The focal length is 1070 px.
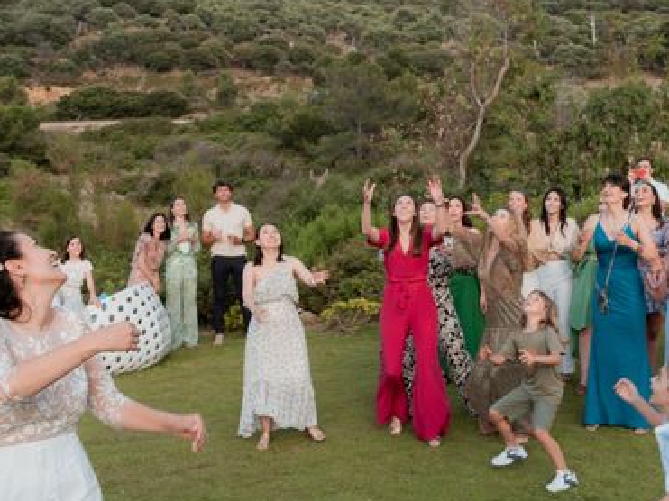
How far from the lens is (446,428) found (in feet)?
26.3

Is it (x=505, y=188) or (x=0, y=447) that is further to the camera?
(x=505, y=188)

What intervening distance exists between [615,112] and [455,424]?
38.4 feet

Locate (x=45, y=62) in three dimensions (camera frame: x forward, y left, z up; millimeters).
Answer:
(48966, 12950, 8499)

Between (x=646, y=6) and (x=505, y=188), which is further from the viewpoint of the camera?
(x=646, y=6)

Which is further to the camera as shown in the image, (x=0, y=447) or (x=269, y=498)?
(x=269, y=498)

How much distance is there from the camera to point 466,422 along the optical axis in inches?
333

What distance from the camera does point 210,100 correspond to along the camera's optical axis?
4460 centimetres

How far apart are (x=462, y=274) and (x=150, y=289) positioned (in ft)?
12.2

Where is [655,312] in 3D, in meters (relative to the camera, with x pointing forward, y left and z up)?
(8.26, -2.52, -0.49)

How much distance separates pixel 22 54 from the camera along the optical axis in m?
49.4

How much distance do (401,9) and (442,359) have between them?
52.9 m

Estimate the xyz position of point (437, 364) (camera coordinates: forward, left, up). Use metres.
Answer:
(7.98, -0.77, -0.86)

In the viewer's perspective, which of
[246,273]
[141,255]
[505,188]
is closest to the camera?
[246,273]

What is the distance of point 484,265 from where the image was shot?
7.98m

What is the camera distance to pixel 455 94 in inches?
883

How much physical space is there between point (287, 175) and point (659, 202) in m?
18.5

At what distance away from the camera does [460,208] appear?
29.4 feet

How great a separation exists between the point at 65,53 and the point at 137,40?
3324 millimetres

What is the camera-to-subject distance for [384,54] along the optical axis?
143ft

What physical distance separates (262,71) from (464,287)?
136 ft

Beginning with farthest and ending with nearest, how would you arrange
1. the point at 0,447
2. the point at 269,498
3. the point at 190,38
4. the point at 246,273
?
the point at 190,38 → the point at 246,273 → the point at 269,498 → the point at 0,447

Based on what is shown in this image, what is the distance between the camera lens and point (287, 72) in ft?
159
